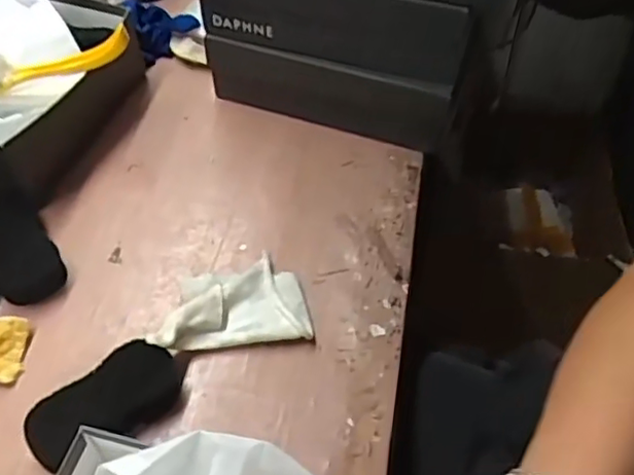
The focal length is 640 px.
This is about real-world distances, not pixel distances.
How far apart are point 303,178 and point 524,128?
76.0cm

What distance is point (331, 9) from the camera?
64.3 cm

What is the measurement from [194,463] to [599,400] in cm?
24.4

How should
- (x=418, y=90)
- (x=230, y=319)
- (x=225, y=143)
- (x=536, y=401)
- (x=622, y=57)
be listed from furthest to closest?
(x=622, y=57), (x=225, y=143), (x=418, y=90), (x=230, y=319), (x=536, y=401)

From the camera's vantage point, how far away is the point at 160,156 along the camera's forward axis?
73.9cm

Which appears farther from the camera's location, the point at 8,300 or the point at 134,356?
the point at 8,300

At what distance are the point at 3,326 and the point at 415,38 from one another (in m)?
0.527

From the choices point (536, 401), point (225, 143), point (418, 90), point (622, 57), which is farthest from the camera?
point (622, 57)

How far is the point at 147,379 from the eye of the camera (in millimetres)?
560

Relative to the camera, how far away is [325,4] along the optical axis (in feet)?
2.092

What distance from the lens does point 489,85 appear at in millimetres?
1140

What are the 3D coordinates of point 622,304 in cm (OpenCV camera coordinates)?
(18.9, 4.2, 39.2)

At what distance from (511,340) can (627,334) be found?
33.59 inches

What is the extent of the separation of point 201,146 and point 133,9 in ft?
0.708

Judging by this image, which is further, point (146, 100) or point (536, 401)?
point (146, 100)

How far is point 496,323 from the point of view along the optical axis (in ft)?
3.908

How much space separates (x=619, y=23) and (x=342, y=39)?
26.81 inches

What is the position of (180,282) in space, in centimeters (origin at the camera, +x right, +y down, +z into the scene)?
(-13.3, 4.4, 62.7)

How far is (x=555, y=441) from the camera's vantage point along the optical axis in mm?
344

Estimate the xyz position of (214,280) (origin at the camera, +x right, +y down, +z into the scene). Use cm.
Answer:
(-10.1, 4.2, 63.5)

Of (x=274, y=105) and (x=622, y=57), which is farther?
(x=622, y=57)

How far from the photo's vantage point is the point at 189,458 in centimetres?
39.9

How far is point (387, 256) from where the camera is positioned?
65.8cm
